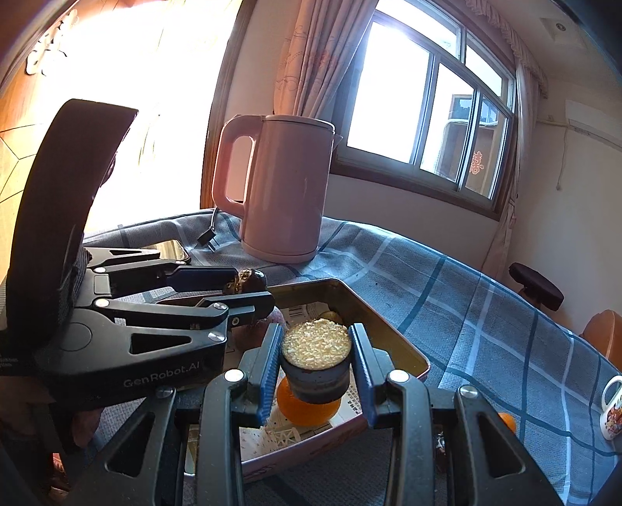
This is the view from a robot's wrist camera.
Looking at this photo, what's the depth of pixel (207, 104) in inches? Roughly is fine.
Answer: 31 inches.
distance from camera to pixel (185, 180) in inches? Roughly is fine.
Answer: 37 inches.
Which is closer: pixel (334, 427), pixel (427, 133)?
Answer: Pixel (334, 427).
